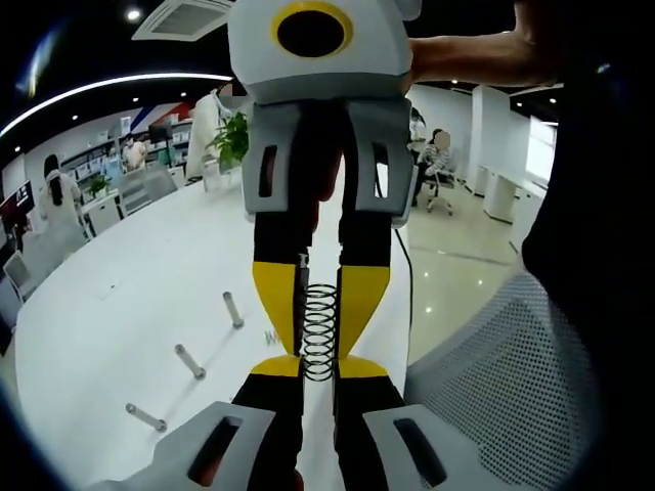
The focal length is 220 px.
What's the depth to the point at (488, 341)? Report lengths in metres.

Around 0.135 metres.

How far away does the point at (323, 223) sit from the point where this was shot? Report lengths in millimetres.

Around 546 millimetres.

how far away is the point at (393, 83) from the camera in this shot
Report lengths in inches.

Around 2.8 inches.

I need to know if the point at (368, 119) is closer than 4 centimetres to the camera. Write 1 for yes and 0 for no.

0

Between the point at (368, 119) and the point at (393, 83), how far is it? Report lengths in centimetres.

Around 2.2 centimetres.

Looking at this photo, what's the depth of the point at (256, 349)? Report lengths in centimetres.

Around 24.5 centimetres.

